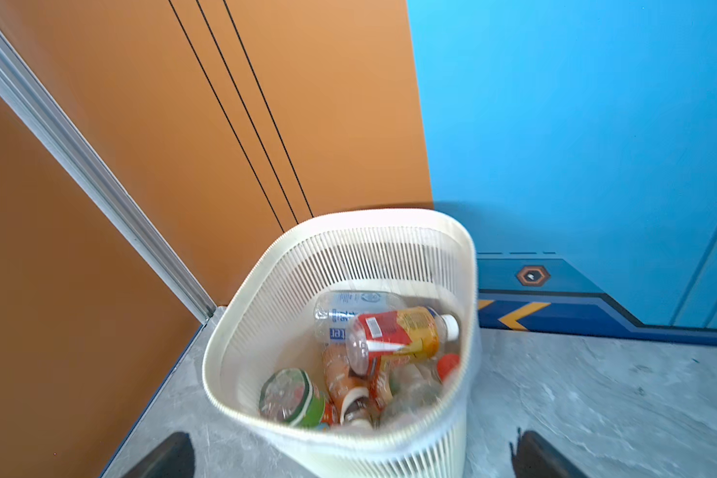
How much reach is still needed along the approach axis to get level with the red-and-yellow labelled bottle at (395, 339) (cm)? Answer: 23
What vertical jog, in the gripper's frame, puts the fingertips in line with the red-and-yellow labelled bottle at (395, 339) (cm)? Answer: 15 down
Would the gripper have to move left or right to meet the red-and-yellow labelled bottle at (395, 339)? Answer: right
